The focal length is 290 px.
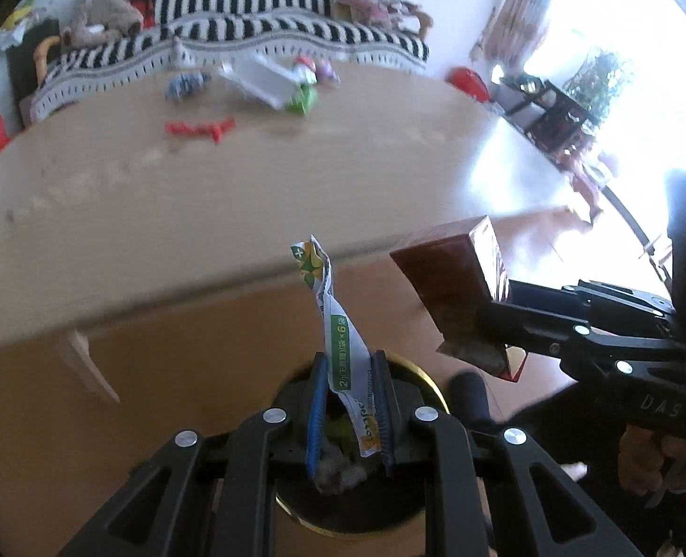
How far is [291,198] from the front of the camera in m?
0.221

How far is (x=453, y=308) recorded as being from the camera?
13.3 centimetres

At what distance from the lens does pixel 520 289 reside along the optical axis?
0.132 m

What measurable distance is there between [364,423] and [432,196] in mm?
222

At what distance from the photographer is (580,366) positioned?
0.083 meters

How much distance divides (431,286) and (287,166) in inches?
7.03

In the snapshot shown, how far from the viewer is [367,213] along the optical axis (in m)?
0.228

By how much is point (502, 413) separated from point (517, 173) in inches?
22.47

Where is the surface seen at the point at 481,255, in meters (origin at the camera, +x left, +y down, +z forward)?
(-0.058, -0.010, 0.112)

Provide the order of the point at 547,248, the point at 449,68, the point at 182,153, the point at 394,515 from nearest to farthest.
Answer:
the point at 182,153 → the point at 394,515 → the point at 547,248 → the point at 449,68

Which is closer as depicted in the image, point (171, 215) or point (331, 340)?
point (331, 340)

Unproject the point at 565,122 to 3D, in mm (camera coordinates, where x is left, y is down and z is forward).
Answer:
(-1492, -1076, 1296)

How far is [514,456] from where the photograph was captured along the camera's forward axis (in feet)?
0.174

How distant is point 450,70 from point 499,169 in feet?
7.430

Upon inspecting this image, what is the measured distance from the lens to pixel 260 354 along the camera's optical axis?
0.560m

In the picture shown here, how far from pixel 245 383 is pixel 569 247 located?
1514mm

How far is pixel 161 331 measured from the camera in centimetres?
51.8

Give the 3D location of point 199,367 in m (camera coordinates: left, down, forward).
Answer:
(0.289, 0.175, 0.510)

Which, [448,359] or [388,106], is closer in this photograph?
[388,106]

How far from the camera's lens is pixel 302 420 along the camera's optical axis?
0.077m

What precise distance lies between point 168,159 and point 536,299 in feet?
1.024

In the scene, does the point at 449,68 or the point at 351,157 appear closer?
the point at 351,157

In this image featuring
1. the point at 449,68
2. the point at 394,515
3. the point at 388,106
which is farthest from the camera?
the point at 449,68
